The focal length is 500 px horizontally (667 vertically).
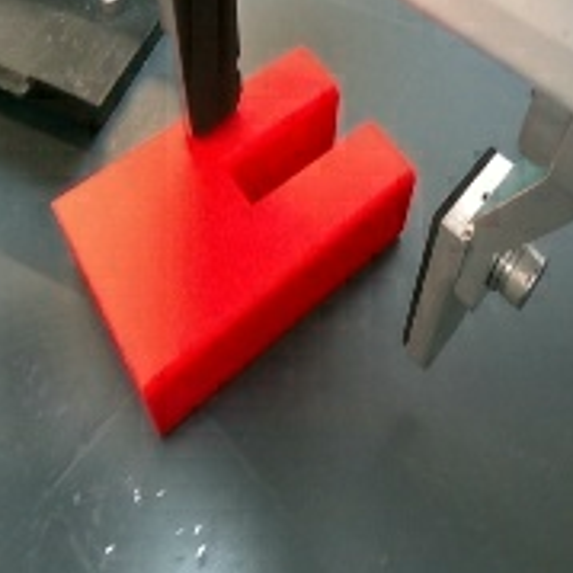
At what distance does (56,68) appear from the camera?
0.688 ft

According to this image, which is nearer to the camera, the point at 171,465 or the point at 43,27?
the point at 171,465

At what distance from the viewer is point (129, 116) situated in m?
0.208

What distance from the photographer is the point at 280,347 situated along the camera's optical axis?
16.3cm

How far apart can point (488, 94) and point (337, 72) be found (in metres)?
0.066

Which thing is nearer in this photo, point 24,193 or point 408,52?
point 24,193

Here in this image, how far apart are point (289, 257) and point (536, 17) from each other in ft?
0.305

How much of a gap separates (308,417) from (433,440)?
0.125 feet

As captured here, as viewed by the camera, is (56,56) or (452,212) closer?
(452,212)

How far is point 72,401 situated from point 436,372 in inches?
4.54

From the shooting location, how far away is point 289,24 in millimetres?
237

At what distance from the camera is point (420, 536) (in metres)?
0.138

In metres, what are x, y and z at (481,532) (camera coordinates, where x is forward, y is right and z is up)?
(0.139, 0.055, -0.052)

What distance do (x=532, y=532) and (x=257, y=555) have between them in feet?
0.255

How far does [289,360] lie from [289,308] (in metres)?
0.014

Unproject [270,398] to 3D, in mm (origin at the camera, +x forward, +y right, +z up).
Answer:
(155, -5, -26)

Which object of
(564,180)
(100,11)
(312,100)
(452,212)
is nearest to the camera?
(564,180)

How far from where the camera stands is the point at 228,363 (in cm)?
14.9

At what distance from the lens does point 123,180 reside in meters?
0.161

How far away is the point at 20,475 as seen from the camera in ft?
0.471

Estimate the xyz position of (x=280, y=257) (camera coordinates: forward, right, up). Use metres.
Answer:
(0.149, -0.002, 0.006)

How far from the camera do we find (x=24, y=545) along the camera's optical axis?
13.5 centimetres

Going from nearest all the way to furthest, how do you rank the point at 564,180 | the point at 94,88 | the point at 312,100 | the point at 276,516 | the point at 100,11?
the point at 564,180
the point at 276,516
the point at 312,100
the point at 94,88
the point at 100,11
